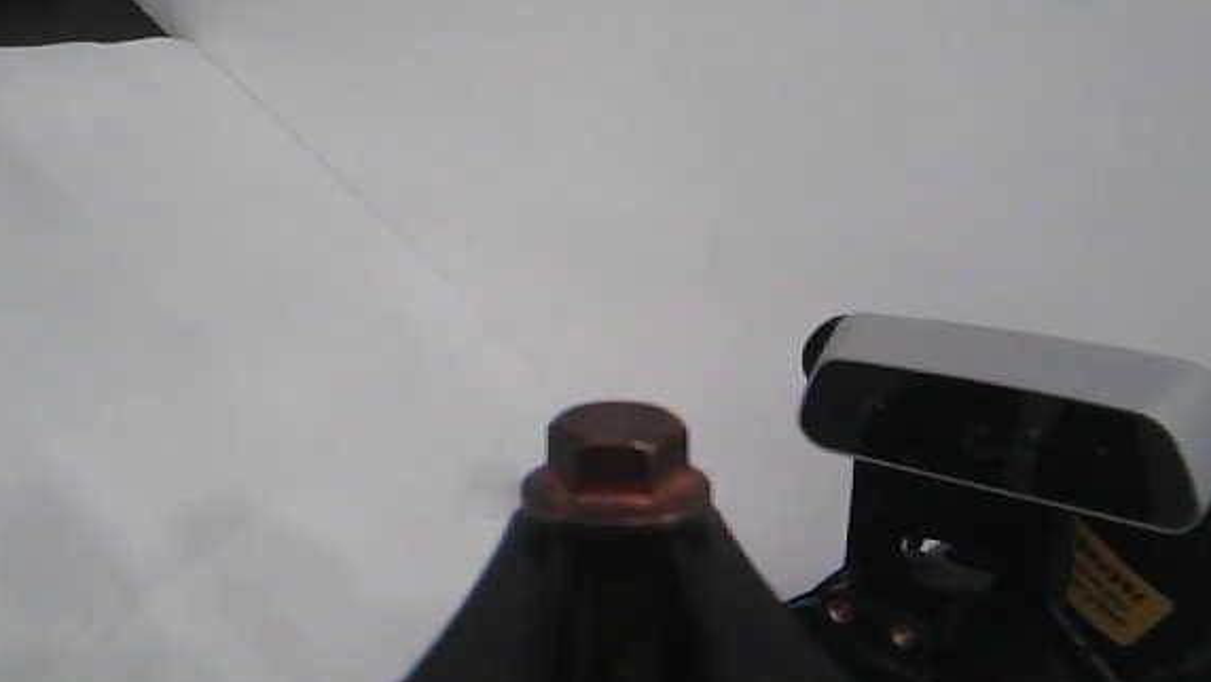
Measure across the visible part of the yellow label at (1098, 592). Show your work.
Physical size: about 1.3 cm
Opposite edges: (1080, 612), (1125, 564)
Size in the image = sqrt((1125 - 1080)^2 + (612 - 564)^2) = 66 px
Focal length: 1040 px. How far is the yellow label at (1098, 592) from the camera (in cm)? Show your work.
Depth = focal length * physical size / size in the image = 1040 * 1.3 / 66 = 20.5 cm
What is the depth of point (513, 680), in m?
0.080
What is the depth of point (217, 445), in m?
0.487
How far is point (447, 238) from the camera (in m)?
0.734
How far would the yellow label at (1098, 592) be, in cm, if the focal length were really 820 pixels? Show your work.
Depth = focal length * physical size / size in the image = 820 * 1.3 / 66 = 16.2 cm
